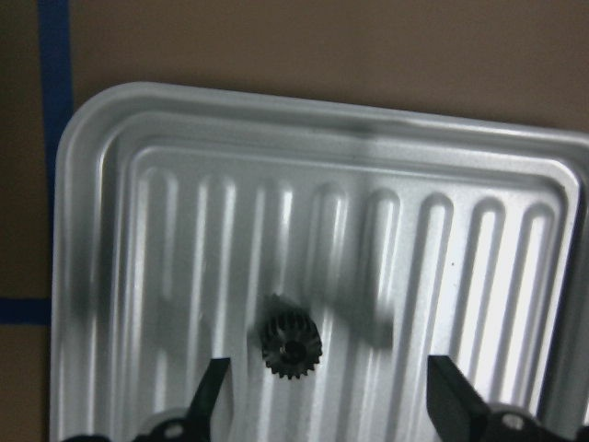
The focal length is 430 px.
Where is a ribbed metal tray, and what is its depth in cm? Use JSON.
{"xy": [138, 229], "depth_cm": 14.9}
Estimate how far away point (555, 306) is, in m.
0.169
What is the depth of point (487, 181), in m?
0.158
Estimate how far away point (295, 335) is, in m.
0.148
